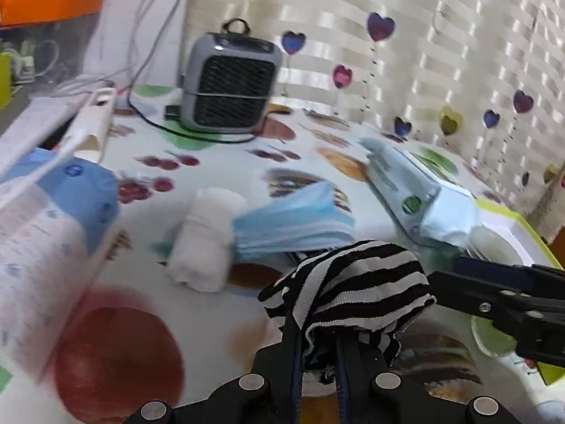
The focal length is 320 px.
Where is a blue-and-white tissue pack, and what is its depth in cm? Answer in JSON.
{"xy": [437, 210], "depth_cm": 31.0}
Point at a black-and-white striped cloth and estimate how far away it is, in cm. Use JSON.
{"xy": [371, 287], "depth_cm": 10.7}
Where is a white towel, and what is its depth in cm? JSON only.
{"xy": [202, 252], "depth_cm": 20.7}
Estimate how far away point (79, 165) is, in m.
0.160
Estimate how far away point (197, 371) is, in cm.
16.6
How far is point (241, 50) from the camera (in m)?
0.318
